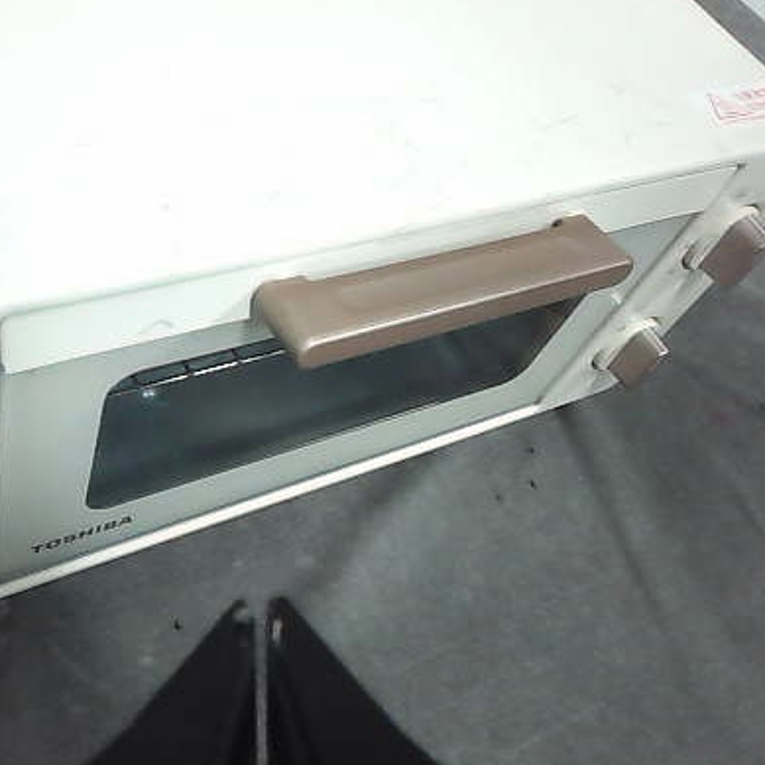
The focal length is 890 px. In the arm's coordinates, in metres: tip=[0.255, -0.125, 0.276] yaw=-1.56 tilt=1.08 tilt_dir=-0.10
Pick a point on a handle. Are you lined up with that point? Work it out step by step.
Handle: pixel (329, 321)
Where the gripper would land, going straight down: below the image
Offset right in the image ≈ 0.030 m
Offset up in the image ≈ 0.119 m
Image right, in the arm's axes = (cos(yaw), sin(yaw)) = (cos(-1.56), sin(-1.56)) = (0.011, -1.000)
Image up, in the arm's axes = (-sin(yaw), cos(yaw)) = (1.000, 0.011)
Move = offset right * image right + offset up * image up = 0.030 * (0.011, -1.000) + 0.119 * (1.000, 0.011) = (0.119, -0.029) m
Target = tip + move = (0.255, -0.125) + (0.119, -0.029) = (0.374, -0.154) m
Distance to move = sqrt(0.119^2 + (-0.029)^2) = 0.122 m
Lined up (within 0.02 m)? 0.122 >= 0.02, so no
